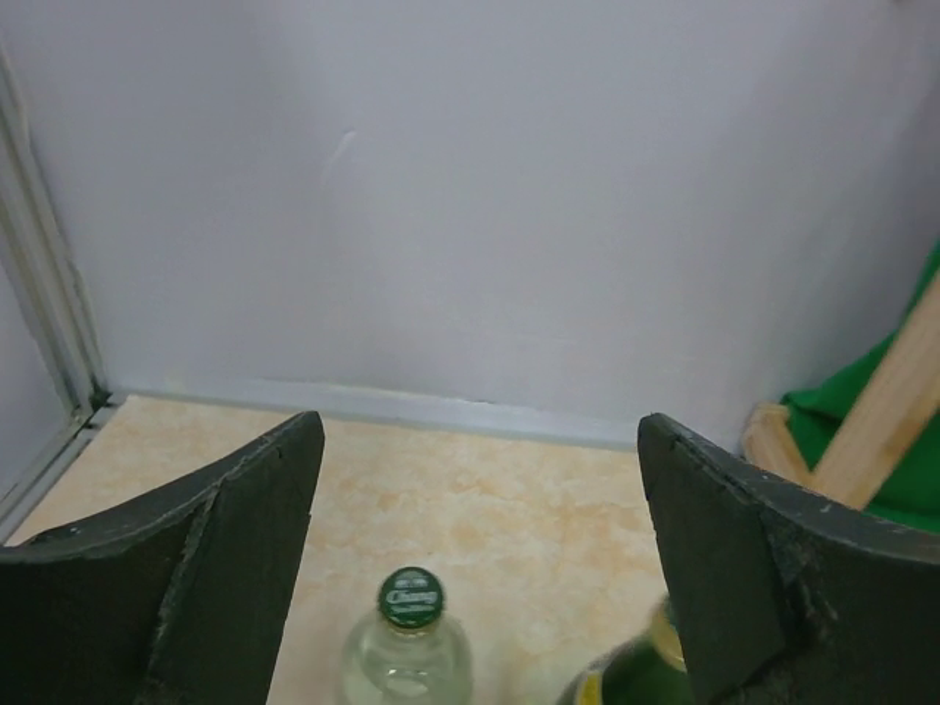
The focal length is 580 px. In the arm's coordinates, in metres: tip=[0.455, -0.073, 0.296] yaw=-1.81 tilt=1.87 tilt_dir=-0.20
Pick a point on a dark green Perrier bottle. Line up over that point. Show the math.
Dark green Perrier bottle: pixel (644, 671)
Where the gripper would land: below the image
Offset right in the image ≈ 0.081 m
Offset up in the image ≈ 0.010 m
Image right, in the arm's axes = (cos(yaw), sin(yaw)) = (cos(-1.81), sin(-1.81)) = (-0.237, -0.972)
Image up, in the arm's axes = (-sin(yaw), cos(yaw)) = (0.972, -0.237)
Move = offset right × image right + offset up × image up = 0.081 × (-0.237, -0.972) + 0.010 × (0.972, -0.237) = (-0.009, -0.081) m
New position = tip + move = (0.455, -0.073) + (-0.009, -0.081) = (0.446, -0.154) m
Distance to move = √((-0.009)² + (-0.081)²) = 0.081 m
Lined up to begin with (within 0.02 m)? 0.081 ≥ 0.02, so no
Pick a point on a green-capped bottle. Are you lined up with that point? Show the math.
Green-capped bottle: pixel (406, 652)
Where the gripper would land: below the image
Offset right in the image ≈ -0.015 m
Offset up in the image ≈ 0.013 m
Image right, in the arm's axes = (cos(yaw), sin(yaw)) = (cos(-1.81), sin(-1.81)) = (-0.237, -0.972)
Image up, in the arm's axes = (-sin(yaw), cos(yaw)) = (0.972, -0.237)
Move = offset right × image right + offset up × image up = -0.015 × (-0.237, -0.972) + 0.013 × (0.972, -0.237) = (0.016, 0.011) m
New position = tip + move = (0.455, -0.073) + (0.016, 0.011) = (0.471, -0.062) m
Distance to move = √(0.016² + 0.011²) = 0.019 m
Lined up (within 0.02 m)? 0.019 < 0.02, so yes
